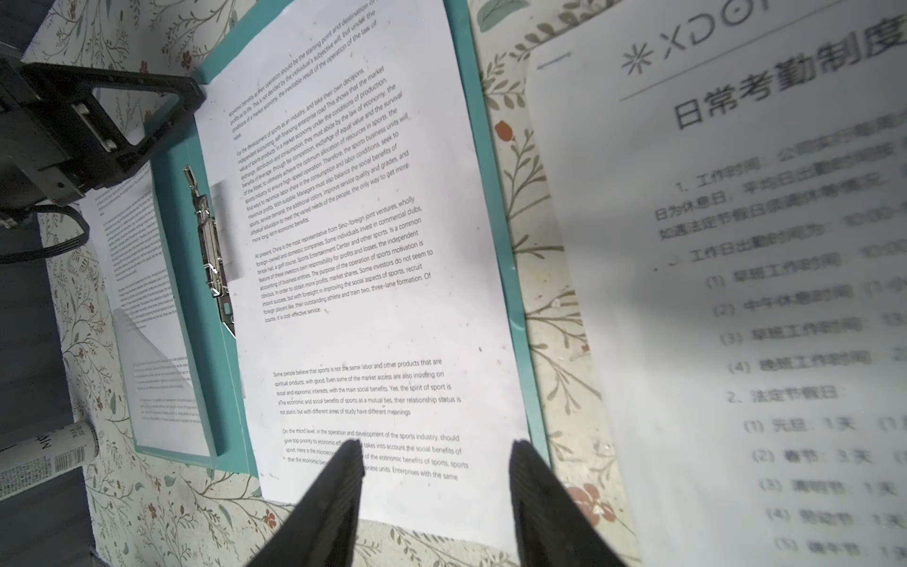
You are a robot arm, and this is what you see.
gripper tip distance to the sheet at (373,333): 0.104 meters
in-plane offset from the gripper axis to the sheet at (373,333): left by 0.037 meters / down by 0.026 meters
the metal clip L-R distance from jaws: left by 0.169 meters
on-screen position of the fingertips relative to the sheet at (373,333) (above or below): below
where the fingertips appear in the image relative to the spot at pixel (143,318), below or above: below
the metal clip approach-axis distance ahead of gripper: 0.162 meters
